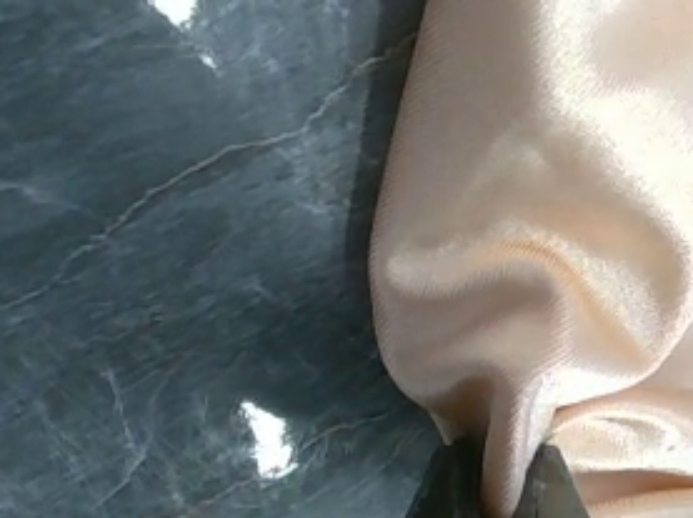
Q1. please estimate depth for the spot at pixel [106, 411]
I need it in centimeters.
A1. 11.6 centimeters

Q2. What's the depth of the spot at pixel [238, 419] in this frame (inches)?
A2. 5.0 inches

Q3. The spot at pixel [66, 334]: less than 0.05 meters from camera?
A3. no

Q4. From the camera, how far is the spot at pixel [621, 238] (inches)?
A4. 5.0 inches

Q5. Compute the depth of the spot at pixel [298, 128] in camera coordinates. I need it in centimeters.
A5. 10.5 centimeters

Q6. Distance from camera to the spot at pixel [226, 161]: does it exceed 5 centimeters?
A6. yes

